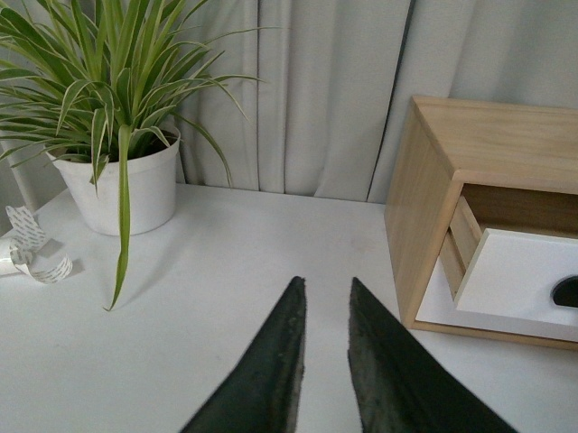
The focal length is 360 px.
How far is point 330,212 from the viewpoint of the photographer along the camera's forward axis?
0.647 meters

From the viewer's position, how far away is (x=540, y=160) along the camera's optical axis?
0.346 metres

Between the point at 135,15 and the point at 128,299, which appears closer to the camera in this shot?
the point at 135,15

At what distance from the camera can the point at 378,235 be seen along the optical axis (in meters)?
0.596

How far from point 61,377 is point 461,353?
1.401 ft

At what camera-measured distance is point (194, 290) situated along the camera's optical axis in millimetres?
471

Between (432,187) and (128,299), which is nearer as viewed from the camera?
(432,187)

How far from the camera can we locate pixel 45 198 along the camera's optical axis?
694 mm

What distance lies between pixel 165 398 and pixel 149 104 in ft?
1.134

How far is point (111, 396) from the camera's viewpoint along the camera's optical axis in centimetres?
34.8

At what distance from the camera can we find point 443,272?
0.375m

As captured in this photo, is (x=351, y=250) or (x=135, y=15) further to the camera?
(x=351, y=250)

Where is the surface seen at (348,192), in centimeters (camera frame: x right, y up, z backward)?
(11.0, 5.4, -67.2)

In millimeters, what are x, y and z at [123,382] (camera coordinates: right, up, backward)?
(-167, -162, -360)

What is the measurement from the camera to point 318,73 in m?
0.563

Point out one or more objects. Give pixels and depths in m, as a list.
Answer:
- cabinet [424,207]: 0.394 m
- drawer [524,275]: 0.268 m
- pot [153,192]: 0.532 m

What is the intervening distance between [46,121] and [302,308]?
515mm

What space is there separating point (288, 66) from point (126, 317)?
0.416 meters
